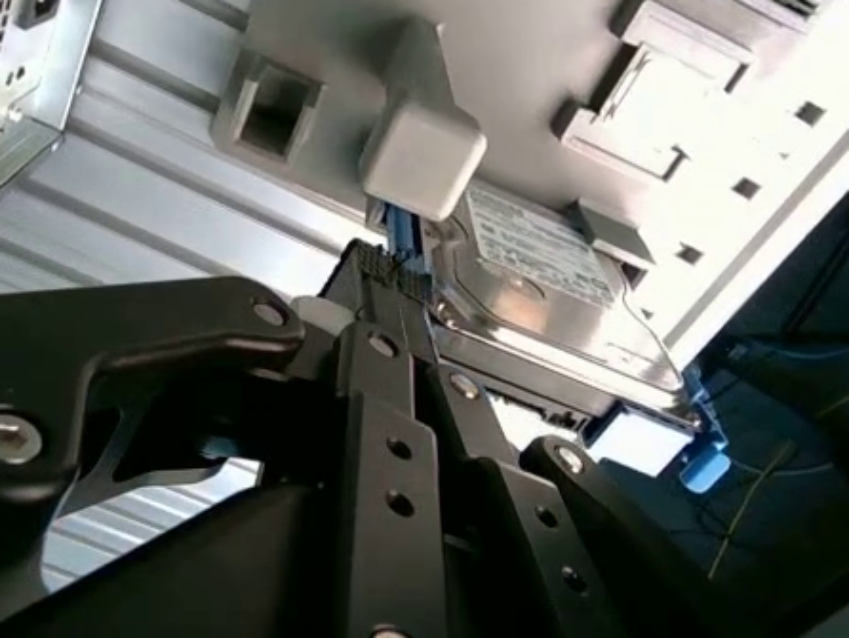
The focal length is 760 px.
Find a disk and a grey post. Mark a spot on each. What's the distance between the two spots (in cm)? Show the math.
Disk: at (562, 284), depth ≈ 27.5 cm
Grey post: at (423, 151), depth ≈ 20.7 cm
Offset in the image plane ≈ 6.7 cm
Depth offset = 27.5 − 20.7 = 6.8 cm
Distance = √(offset in the image plane² + depth offset²) = √(6.7² + 6.8²) = 9.5 cm
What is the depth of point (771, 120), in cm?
33.5
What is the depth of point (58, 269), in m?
0.398
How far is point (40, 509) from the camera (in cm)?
7.0
